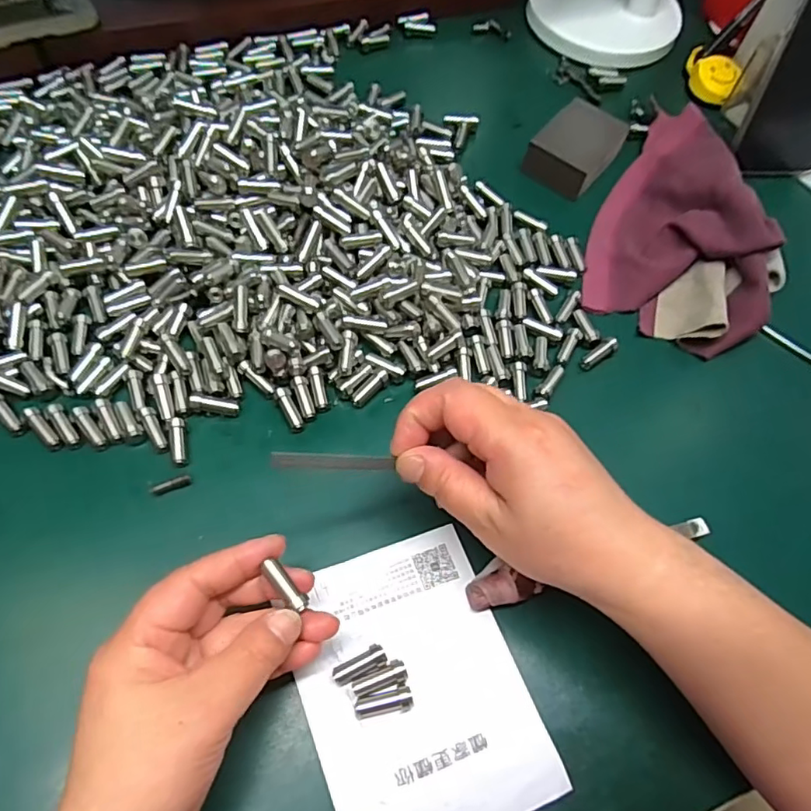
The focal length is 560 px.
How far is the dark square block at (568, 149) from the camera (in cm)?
43.3
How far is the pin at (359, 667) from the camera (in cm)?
27.4
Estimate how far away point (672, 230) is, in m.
0.38
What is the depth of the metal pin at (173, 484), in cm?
30.9
